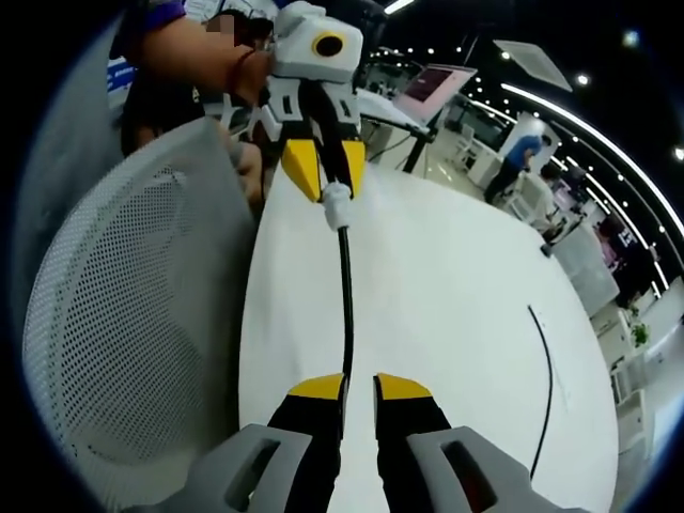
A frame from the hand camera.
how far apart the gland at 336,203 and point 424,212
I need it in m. 0.413m
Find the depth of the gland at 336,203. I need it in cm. 13.7cm
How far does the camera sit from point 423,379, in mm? 237mm
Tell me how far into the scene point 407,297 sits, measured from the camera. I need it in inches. 12.3in
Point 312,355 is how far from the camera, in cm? 22.0cm
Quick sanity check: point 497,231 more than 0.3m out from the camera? Yes
